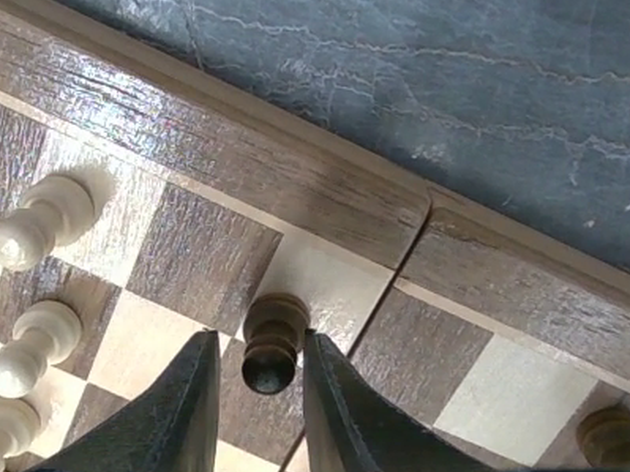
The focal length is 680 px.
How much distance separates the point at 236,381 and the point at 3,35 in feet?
0.324

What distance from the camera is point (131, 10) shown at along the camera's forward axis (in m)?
0.168

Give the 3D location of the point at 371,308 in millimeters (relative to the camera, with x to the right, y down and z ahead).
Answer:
(13, 18, 166)

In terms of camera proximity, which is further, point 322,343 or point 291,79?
point 291,79

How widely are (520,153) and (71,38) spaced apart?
0.368 ft

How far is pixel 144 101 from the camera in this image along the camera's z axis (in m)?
0.151

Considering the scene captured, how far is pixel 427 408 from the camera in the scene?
175mm

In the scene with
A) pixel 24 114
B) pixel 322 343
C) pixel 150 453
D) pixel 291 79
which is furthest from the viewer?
pixel 291 79

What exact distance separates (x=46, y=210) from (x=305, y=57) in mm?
73

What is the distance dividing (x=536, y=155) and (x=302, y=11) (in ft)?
0.227

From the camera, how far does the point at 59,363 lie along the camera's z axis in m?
0.175

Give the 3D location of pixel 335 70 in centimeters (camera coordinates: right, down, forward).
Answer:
(0.5, -4.1, 17.2)

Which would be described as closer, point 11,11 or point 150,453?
point 150,453

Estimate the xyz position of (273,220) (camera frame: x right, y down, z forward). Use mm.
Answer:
(-10, -4, 159)

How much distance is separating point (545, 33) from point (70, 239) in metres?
0.122

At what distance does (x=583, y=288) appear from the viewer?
0.534 feet

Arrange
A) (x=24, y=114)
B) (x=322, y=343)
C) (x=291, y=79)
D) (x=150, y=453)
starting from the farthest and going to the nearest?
(x=291, y=79)
(x=24, y=114)
(x=322, y=343)
(x=150, y=453)

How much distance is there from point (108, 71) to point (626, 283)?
13.5 centimetres

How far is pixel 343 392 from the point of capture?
0.343ft

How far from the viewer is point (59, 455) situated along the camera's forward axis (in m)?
0.080

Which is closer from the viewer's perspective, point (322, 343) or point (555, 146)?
point (322, 343)

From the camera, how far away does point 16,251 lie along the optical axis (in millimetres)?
135

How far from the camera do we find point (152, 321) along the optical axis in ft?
0.556
